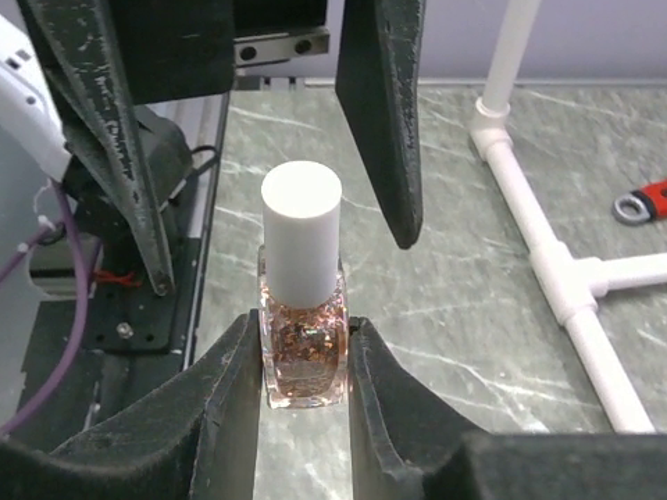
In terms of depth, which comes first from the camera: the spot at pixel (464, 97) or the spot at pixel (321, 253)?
spot at pixel (321, 253)
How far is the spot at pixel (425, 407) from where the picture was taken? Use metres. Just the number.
0.088
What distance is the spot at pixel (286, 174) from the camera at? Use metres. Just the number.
0.119
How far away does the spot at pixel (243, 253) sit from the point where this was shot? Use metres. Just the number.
0.543
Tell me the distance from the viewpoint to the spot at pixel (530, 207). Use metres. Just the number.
0.544
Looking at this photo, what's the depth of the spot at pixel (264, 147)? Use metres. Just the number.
0.624
